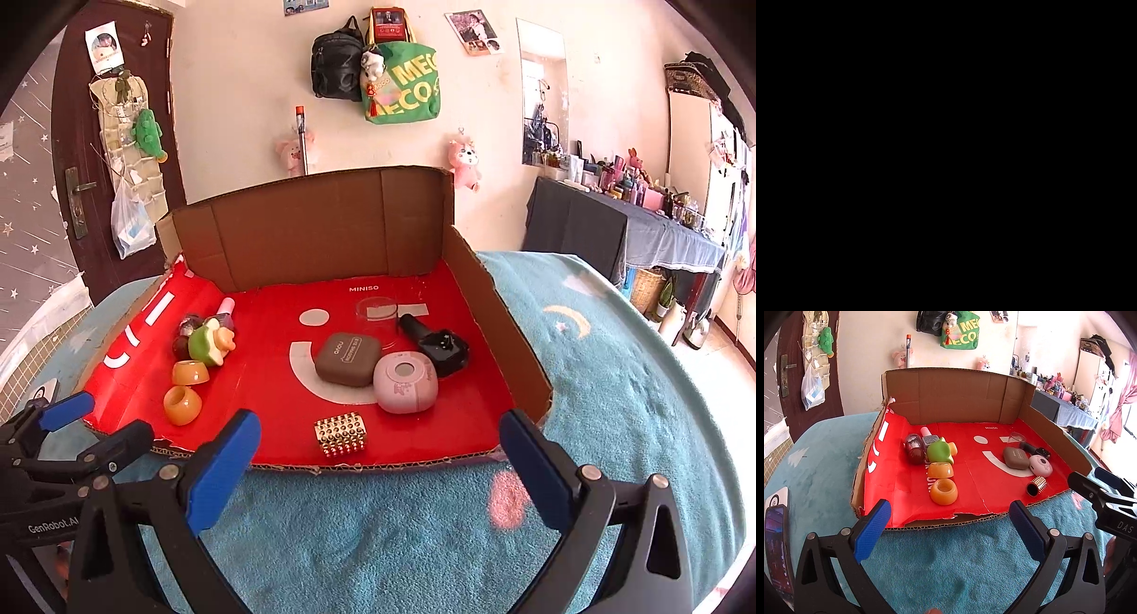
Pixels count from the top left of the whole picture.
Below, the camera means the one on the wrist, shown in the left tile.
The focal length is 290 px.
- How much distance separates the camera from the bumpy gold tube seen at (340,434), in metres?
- 0.166 m
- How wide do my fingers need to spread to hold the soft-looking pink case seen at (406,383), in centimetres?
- 4.5 cm
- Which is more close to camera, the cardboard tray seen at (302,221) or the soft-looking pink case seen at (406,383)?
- the soft-looking pink case
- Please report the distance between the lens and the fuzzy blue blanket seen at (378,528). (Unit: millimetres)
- 138 mm
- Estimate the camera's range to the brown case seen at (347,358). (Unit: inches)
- 8.8 in
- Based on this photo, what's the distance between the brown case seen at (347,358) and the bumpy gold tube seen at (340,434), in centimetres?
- 7.1 cm
